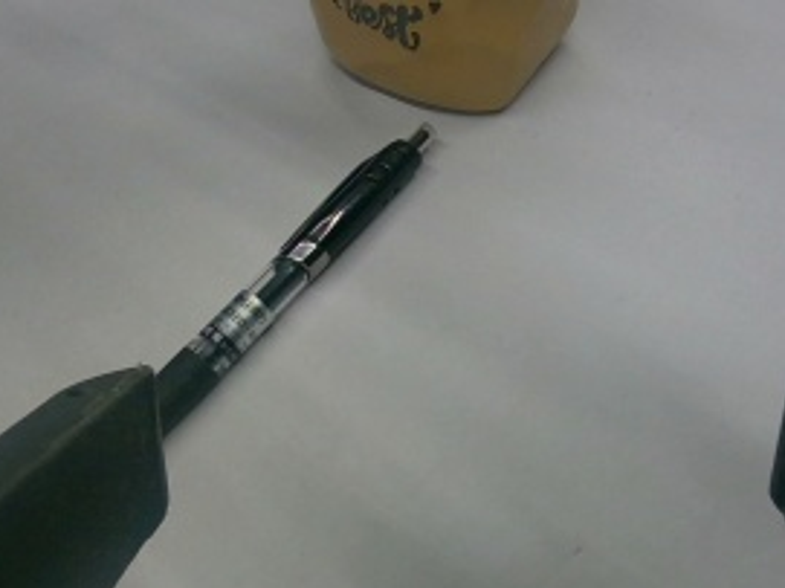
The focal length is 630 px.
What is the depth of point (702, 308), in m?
0.16
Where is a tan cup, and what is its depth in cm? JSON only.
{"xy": [447, 50], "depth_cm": 17.8}
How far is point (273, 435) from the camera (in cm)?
15.5
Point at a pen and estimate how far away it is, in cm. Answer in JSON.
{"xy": [294, 253], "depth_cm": 17.1}
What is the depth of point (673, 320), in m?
0.16
